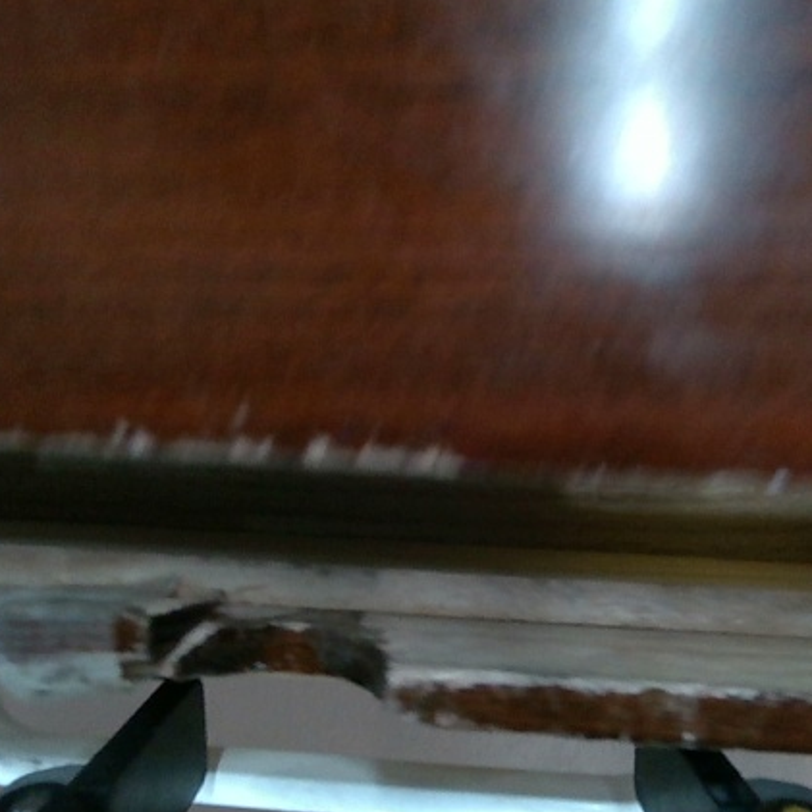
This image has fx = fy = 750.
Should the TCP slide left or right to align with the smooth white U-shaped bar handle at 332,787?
left
